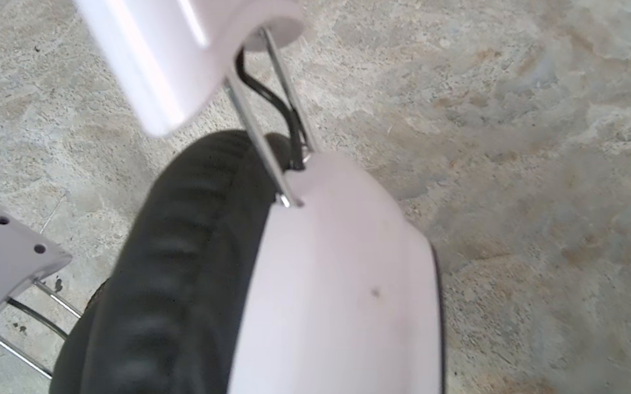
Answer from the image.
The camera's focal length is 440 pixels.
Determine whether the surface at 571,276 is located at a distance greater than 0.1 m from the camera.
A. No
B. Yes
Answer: B.
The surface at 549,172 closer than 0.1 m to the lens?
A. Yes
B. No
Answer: B.
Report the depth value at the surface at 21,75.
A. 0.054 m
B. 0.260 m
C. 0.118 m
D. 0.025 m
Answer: B.
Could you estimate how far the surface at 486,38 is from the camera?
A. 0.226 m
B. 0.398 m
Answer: A.
